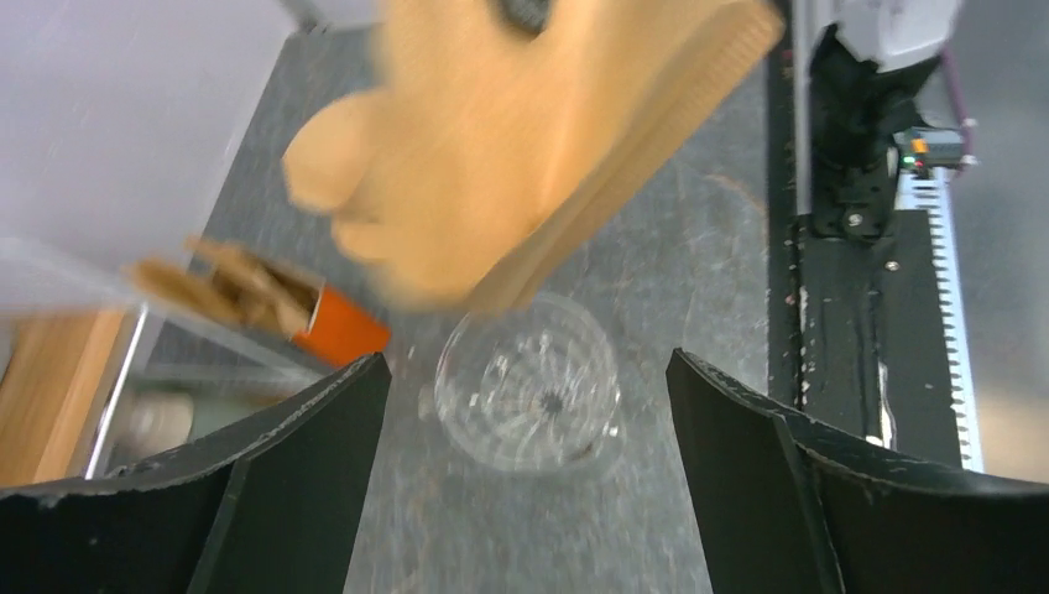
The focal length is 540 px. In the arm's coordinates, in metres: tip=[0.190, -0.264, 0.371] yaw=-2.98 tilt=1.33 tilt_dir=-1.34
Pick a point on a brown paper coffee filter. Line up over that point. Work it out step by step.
Brown paper coffee filter: pixel (471, 173)
Spot straight below the gripper: (642, 490)
Error right in the picture ≈ -0.005 m
Error up in the picture ≈ 0.042 m
Picture right, in the arm's axes = (cos(yaw), sin(yaw)) = (cos(-2.98), sin(-2.98)) = (-0.987, -0.161)
Picture up, in the arm's axes = (-sin(yaw), cos(yaw)) = (0.161, -0.987)
Move = error right * picture right + error up * picture up = -0.005 * (-0.987, -0.161) + 0.042 * (0.161, -0.987) = (0.012, -0.041) m
New position = tip + move = (0.190, -0.264) + (0.012, -0.041) = (0.202, -0.305) m
Length of the move = sqrt(0.012^2 + (-0.041)^2) = 0.043 m
Lined up before moving (within 0.02 m)? 0.043 >= 0.02, so no
